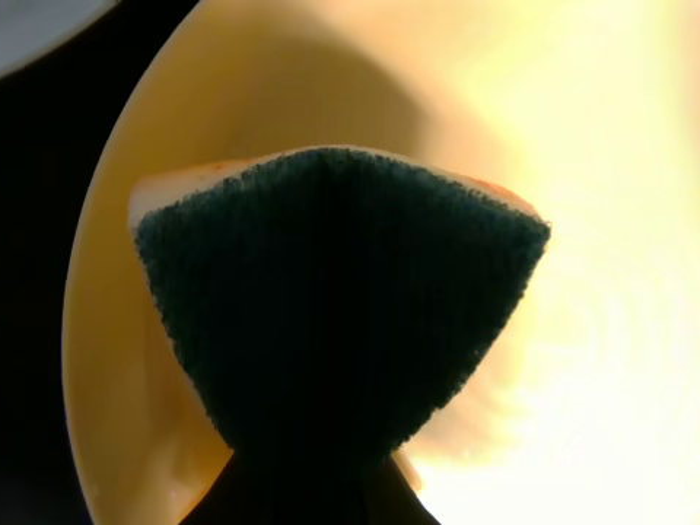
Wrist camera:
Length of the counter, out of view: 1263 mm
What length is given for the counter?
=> 1263 mm
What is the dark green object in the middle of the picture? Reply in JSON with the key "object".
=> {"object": "sponge"}
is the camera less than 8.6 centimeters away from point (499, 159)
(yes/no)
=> no
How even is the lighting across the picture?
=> It's uneven, with the right side washed out by bright light and the left side much darker.
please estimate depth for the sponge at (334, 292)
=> It's roughly 6.9 centimeters from the lens.
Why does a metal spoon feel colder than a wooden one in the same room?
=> Metal conducts heat away from your hand faster than wood does.
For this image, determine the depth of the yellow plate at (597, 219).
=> 11.2 centimeters or so.
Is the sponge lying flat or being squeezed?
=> Squeezed and bent
